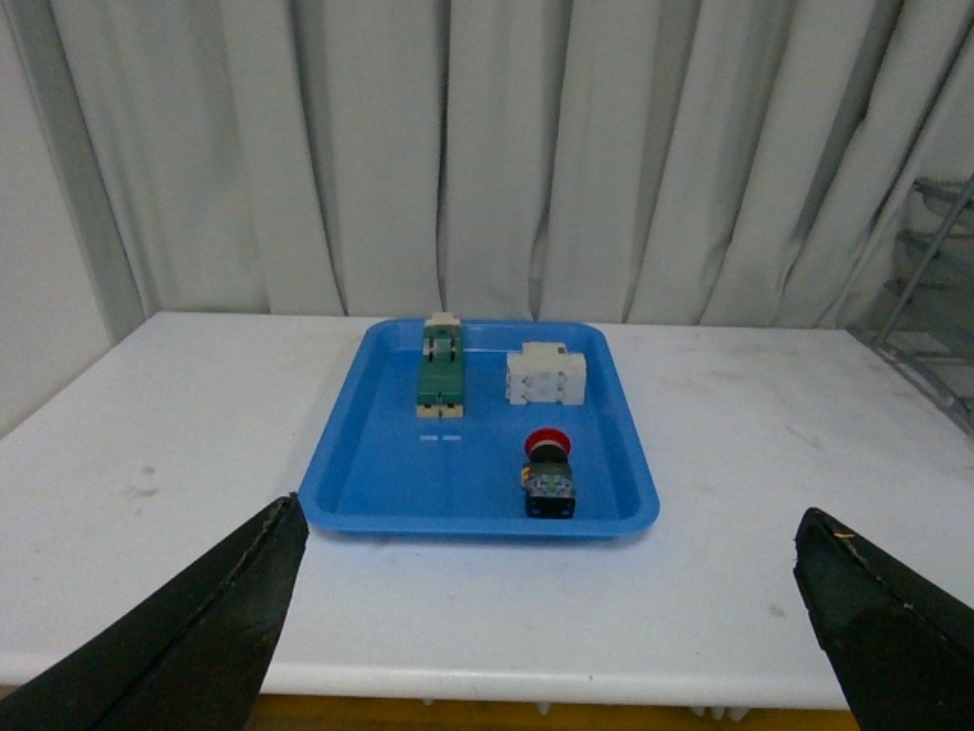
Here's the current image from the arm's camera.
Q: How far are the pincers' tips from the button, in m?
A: From the fingertips, the distance to the button comes to 0.368 m.
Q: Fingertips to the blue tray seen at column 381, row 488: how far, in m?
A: Straight-line range from the fingertips to the blue tray: 0.412 m.
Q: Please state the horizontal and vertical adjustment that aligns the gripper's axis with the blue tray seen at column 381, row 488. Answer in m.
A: To center the blue tray seen at column 381, row 488 on the tool axis, the gripper moves 0.094 m left and 0.259 m down.
